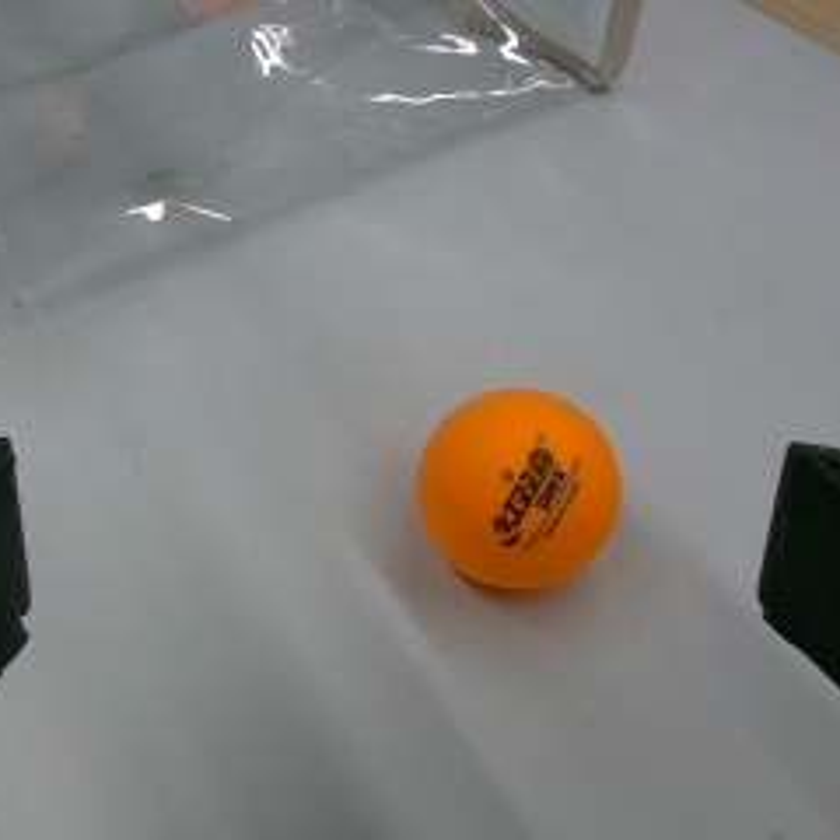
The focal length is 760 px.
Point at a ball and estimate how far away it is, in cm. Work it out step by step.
Position in the image: (516, 474)
Edges: (418, 488), (617, 488)
Apparent size = 617 - 418 = 199 px
Physical size: about 3.7 cm
Distance from the camera = focal length * physical size / apparent size = 760 * 3.7 / 199 = 14.1 cm
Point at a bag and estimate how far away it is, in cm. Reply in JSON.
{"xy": [26, 141], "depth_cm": 24.4}
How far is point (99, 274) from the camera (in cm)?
21.1
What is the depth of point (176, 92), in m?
0.26
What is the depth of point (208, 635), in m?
0.15
